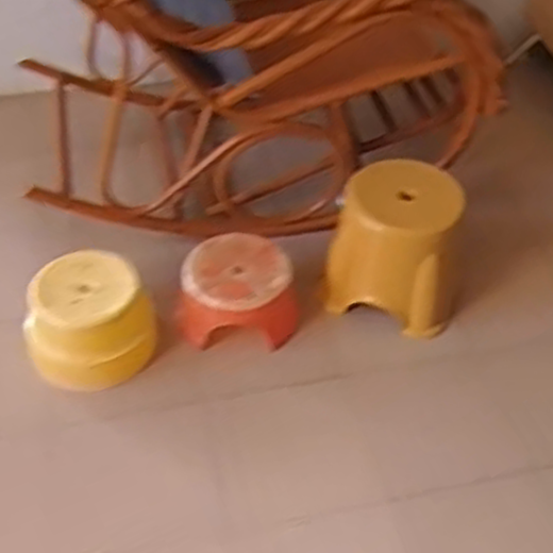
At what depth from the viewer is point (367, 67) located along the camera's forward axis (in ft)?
5.879

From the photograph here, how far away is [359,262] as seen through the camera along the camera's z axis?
70.91 inches

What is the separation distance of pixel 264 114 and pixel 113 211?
401 mm

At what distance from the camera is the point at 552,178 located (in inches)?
92.12

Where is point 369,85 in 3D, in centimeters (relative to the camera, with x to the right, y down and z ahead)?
(20.9, -42.7, 183.2)

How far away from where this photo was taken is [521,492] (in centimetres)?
156.7

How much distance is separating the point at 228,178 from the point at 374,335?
0.522 m

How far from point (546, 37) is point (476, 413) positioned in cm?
127.2

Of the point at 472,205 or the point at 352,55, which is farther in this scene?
the point at 472,205

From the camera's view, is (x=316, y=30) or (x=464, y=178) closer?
(x=316, y=30)

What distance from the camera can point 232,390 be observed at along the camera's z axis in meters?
1.755

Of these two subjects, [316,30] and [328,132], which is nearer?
[316,30]

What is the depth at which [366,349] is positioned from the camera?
1.819 meters

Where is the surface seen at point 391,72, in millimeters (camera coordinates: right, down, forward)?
(260, -458, 1837)

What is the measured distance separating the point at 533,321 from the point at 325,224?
547 millimetres

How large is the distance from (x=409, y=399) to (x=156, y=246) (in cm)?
72.4

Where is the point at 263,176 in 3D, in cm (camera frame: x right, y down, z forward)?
(-3.1, -24.5, 201.8)

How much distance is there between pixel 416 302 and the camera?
5.983ft

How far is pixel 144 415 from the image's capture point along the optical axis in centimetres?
175.1

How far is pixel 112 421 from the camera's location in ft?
5.746

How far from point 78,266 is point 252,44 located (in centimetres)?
56.7
